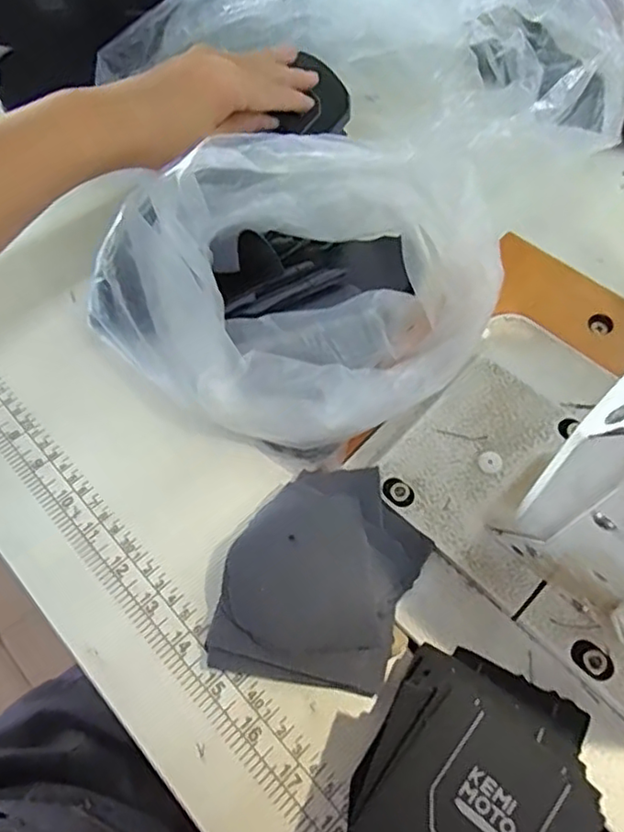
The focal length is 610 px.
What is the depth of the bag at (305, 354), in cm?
33.6
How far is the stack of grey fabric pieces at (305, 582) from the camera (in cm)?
29.5
